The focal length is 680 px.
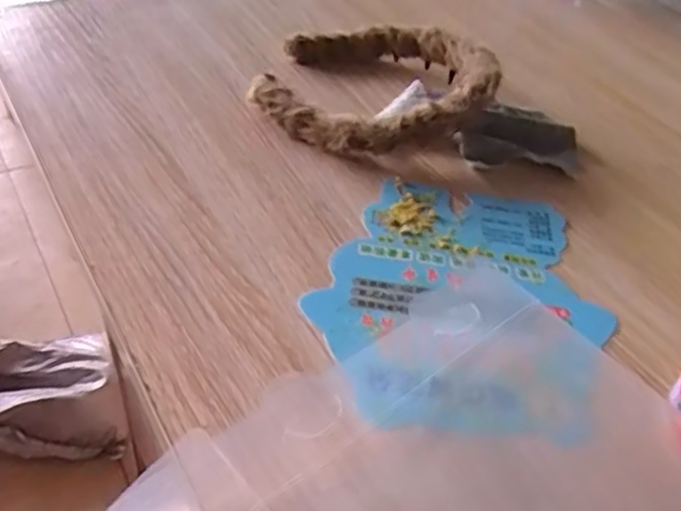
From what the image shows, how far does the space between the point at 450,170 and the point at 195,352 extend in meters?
0.216

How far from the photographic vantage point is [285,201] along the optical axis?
0.407 meters

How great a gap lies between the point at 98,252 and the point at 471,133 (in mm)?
250

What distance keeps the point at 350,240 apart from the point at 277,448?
0.151 meters

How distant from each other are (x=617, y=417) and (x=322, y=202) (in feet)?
0.643

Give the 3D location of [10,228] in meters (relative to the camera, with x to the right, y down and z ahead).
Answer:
(-0.680, -0.056, 1.408)

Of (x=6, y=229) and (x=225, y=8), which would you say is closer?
(x=225, y=8)

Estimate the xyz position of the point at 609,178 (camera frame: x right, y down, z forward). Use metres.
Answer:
(0.179, -0.051, 0.455)

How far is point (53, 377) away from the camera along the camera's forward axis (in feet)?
3.487

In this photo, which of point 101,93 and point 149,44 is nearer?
point 101,93

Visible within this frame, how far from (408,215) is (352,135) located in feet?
0.208

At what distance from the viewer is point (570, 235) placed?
41.2 centimetres

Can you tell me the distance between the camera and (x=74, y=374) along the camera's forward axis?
3.488 ft

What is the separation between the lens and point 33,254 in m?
1.336

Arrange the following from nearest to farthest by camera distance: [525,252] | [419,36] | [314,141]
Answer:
1. [525,252]
2. [314,141]
3. [419,36]

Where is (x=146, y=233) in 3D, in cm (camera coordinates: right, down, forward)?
(-10.5, -1.2, 37.1)

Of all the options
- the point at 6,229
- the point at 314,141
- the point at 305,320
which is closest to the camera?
the point at 305,320

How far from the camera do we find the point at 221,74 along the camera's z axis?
50.3cm

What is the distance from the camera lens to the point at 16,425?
101.8cm

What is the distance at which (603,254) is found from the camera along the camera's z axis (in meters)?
0.403

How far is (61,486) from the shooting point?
98.5 centimetres

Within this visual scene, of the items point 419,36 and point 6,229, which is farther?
point 6,229

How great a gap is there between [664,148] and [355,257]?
0.887 ft
